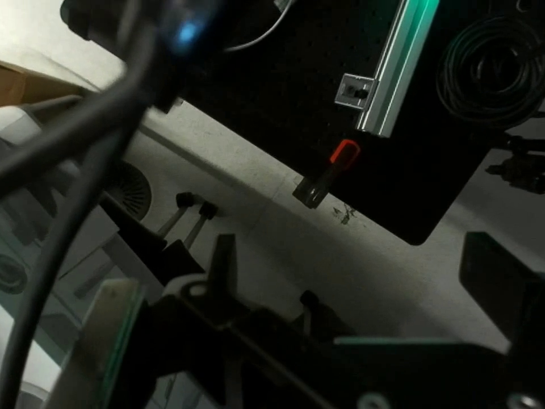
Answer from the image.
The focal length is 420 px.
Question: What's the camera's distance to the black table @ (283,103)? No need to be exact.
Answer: 2 feet

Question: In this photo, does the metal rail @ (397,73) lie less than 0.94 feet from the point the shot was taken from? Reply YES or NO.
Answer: NO

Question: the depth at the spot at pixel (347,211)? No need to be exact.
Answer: 5 feet

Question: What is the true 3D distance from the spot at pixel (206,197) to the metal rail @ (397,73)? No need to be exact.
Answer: 3 feet

